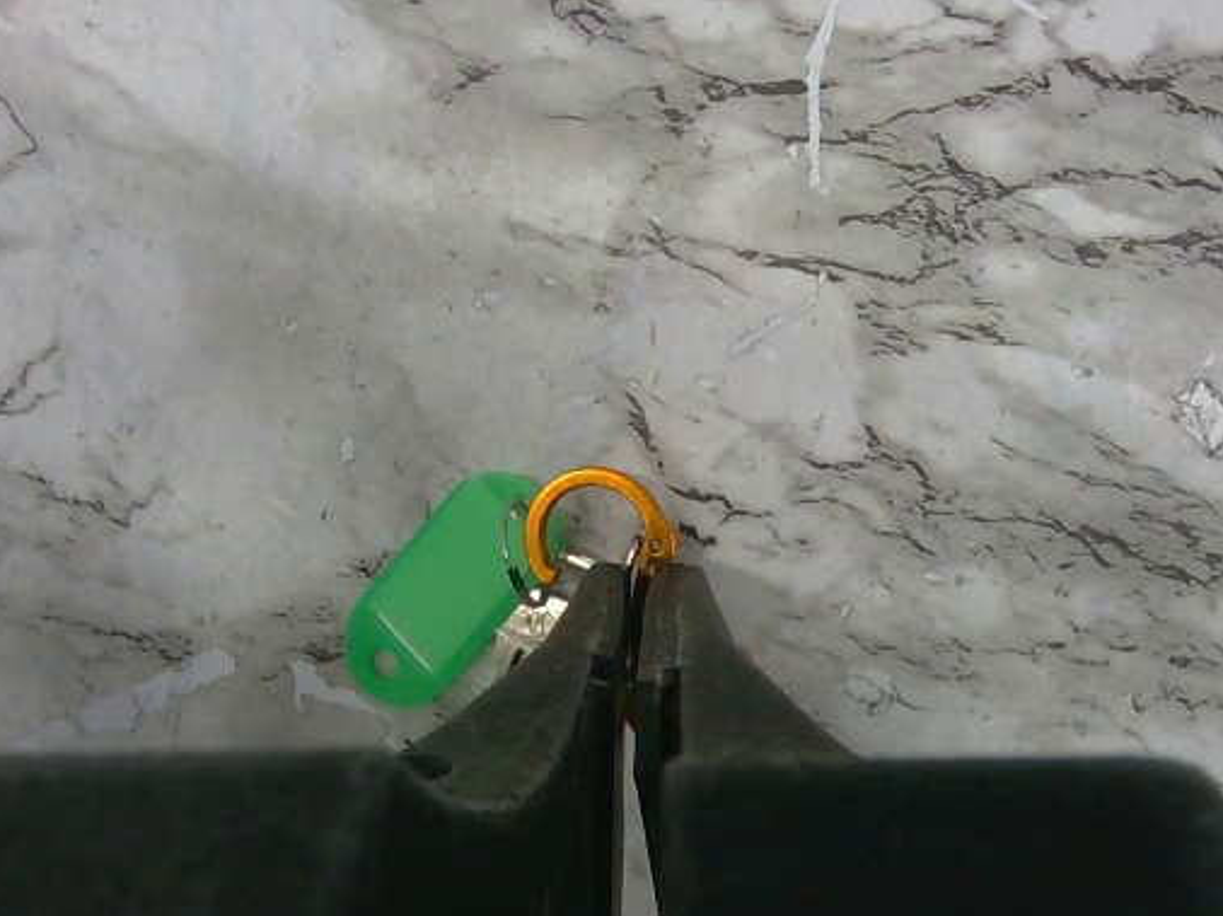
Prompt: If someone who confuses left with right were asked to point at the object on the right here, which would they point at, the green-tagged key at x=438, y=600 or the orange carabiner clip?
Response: the green-tagged key

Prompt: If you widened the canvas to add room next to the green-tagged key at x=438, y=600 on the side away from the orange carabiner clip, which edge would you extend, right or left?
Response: left

